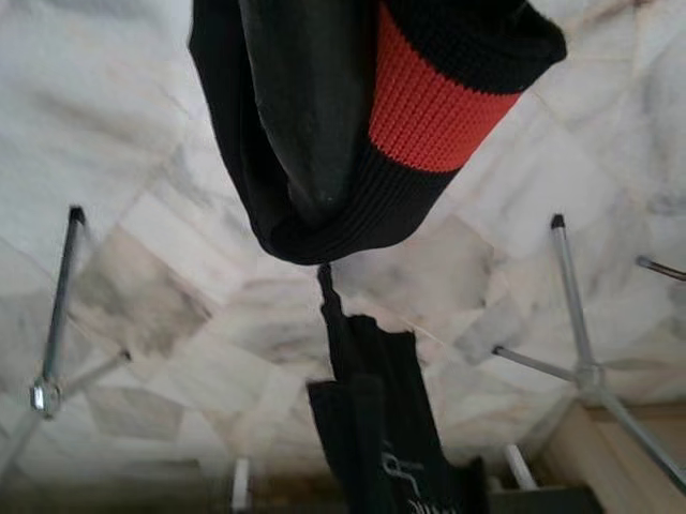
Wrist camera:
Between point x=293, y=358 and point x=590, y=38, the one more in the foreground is point x=590, y=38.
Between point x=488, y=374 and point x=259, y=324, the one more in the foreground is point x=259, y=324.
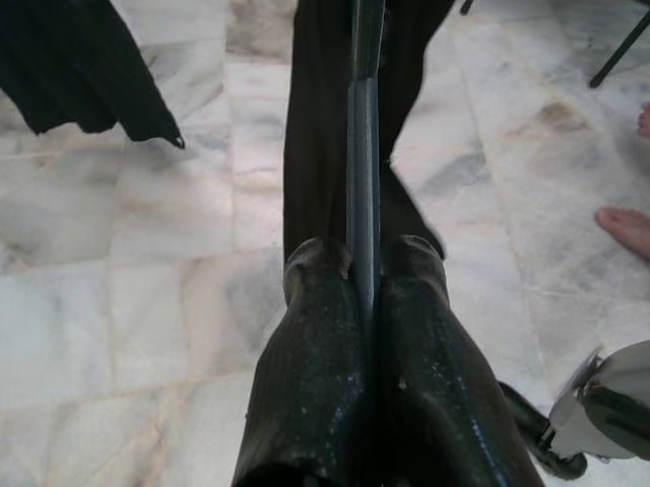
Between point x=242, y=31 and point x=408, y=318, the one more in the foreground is point x=408, y=318.
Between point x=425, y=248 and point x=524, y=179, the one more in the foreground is point x=425, y=248.
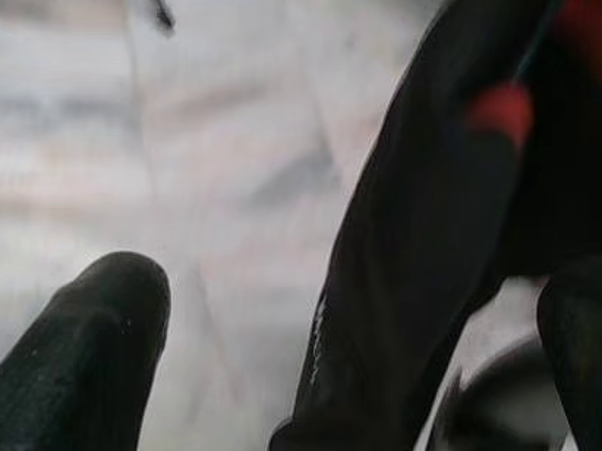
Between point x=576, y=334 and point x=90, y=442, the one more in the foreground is point x=90, y=442.
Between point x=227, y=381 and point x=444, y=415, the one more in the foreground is point x=444, y=415.
